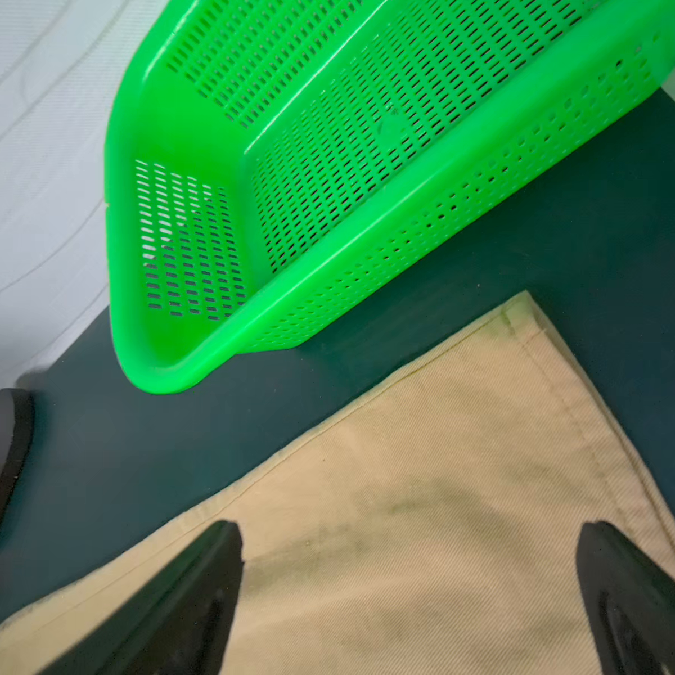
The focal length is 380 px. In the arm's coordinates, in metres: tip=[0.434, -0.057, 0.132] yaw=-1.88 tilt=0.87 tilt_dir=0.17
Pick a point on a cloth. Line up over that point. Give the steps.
Cloth: at (411, 518)
Going straight down, the gripper lands at: (505, 501)
Offset right in the image ~ -0.055 m
Offset up in the image ~ -0.011 m
Image right, in the arm's axes = (cos(yaw), sin(yaw)) = (cos(-1.88), sin(-1.88)) = (-0.304, -0.953)
Image up, in the arm's axes = (-sin(yaw), cos(yaw)) = (0.953, -0.304)
Move = offset right * image right + offset up * image up = -0.055 * (-0.304, -0.953) + (-0.011) * (0.953, -0.304) = (0.006, 0.056) m
Target = tip + move = (0.434, -0.057) + (0.006, 0.056) = (0.440, -0.001) m
Length of the move = sqrt(0.006**2 + 0.056**2) = 0.056 m
Lined up before moving (within 0.02 m)? 0.056 >= 0.02, so no
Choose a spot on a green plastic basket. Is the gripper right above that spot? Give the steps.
Green plastic basket: at (318, 134)
Going straight down, the gripper lands at: (505, 501)
Offset right in the image ~ -0.131 m
Offset up in the image ~ 0.259 m
Image right, in the arm's axes = (cos(yaw), sin(yaw)) = (cos(-1.88), sin(-1.88)) = (-0.304, -0.953)
Image up, in the arm's axes = (-sin(yaw), cos(yaw)) = (0.953, -0.304)
Move = offset right * image right + offset up * image up = -0.131 * (-0.304, -0.953) + 0.259 * (0.953, -0.304) = (0.287, 0.046) m
Target = tip + move = (0.434, -0.057) + (0.287, 0.046) = (0.721, -0.011) m
Length of the move = sqrt(0.287**2 + 0.046**2) = 0.291 m
Lined up (within 0.02 m)? 0.291 >= 0.02, so no
